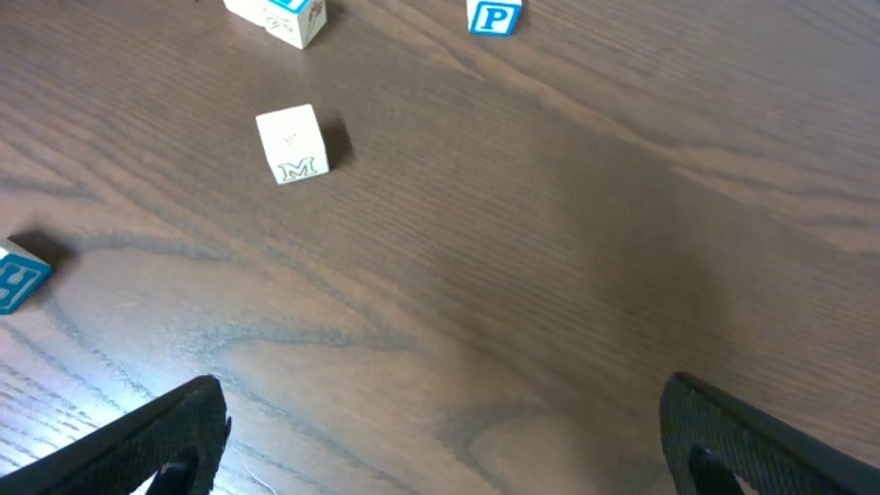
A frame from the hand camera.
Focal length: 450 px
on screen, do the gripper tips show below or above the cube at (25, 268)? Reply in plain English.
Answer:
In the image, the gripper tips are below the cube at (25, 268).
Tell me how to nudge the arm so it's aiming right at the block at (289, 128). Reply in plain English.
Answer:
The in-plane displacement between the gripper axis and the block at (289, 128) amounts to 8.0 centimetres left and 2.9 centimetres up.
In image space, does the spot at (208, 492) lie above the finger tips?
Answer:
No.
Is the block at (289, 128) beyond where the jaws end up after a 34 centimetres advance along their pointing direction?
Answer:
No
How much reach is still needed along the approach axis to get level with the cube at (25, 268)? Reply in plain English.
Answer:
The forward offset of the cube at (25, 268) from the gripper's fingertips along the gripper's axis is 11.6 centimetres.
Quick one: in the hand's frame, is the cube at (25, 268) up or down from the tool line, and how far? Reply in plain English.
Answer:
The up/down offset of the cube at (25, 268) from the tool axis, in the tool frame, is 2.8 centimetres down.
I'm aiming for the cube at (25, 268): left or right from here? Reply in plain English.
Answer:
Relative to my fingers, the cube at (25, 268) is on my left.
